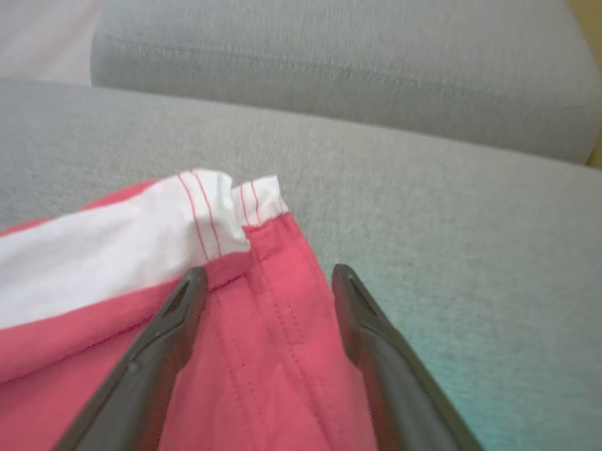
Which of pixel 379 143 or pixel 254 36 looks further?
pixel 254 36

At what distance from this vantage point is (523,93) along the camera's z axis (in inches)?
11.78

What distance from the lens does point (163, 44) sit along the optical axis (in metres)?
0.31

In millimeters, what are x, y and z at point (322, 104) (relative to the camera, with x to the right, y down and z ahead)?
(20, -118, 317)

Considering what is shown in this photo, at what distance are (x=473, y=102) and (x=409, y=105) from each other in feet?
0.18

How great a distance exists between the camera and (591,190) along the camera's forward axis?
176 mm

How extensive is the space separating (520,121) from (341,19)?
0.624 feet

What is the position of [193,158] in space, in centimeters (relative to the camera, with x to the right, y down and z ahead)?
(-5.3, -3.3, 14.9)

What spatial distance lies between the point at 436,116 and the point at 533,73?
8.9 cm

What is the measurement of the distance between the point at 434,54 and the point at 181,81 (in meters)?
0.24

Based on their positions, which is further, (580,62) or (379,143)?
(580,62)

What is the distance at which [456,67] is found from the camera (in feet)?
0.97

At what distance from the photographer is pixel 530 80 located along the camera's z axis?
11.84 inches

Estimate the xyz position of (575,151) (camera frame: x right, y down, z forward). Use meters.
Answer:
(0.256, -0.069, 0.316)

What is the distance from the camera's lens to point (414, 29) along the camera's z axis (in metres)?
0.31

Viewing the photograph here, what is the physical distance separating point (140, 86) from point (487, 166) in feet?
1.10

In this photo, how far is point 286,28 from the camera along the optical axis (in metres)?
0.31

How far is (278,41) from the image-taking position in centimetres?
30.3

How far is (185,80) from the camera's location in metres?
0.32

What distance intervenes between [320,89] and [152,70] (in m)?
0.18
